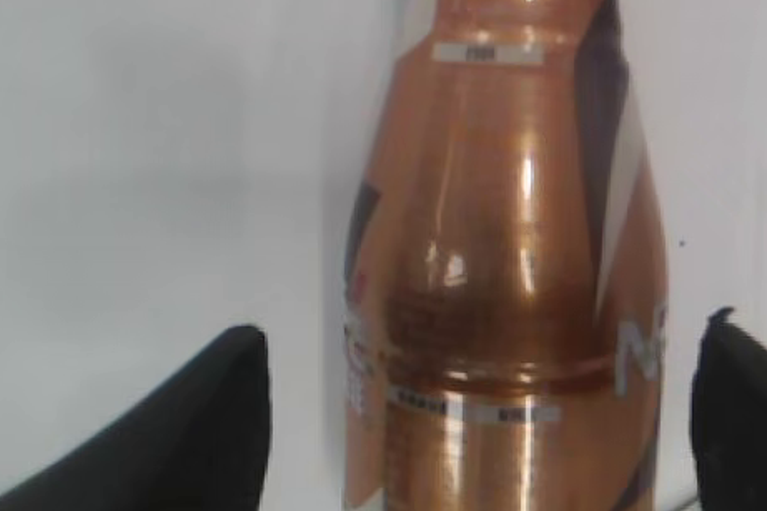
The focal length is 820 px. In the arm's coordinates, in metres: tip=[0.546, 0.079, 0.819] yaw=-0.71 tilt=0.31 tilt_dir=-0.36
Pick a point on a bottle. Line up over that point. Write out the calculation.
Bottle: pixel (506, 270)
Spot straight below the gripper: (483, 382)
Error right in the image ~ 0.003 m
Error up in the image ~ 0.017 m
Image right, in the arm's axes = (cos(yaw), sin(yaw)) = (cos(-0.71), sin(-0.71)) = (0.758, -0.652)
Image up, in the arm's axes = (-sin(yaw), cos(yaw)) = (0.652, 0.758)
Move = error right * image right + error up * image up = 0.003 * (0.758, -0.652) + 0.017 * (0.652, 0.758) = (0.013, 0.011) m
Target = tip + move = (0.546, 0.079) + (0.013, 0.011) = (0.559, 0.090) m
Distance to move = sqrt(0.013**2 + 0.011**2) = 0.017 m
Lined up before moving (within 0.02 m)? 0.017 < 0.02, so yes
